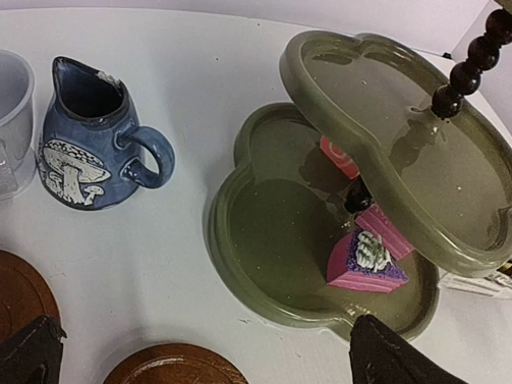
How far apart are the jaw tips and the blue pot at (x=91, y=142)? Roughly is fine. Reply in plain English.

Measured from the fingertips, the blue pot is 17 centimeters away.

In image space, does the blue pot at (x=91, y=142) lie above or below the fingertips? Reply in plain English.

The blue pot at (x=91, y=142) appears above the fingertips in the picture.

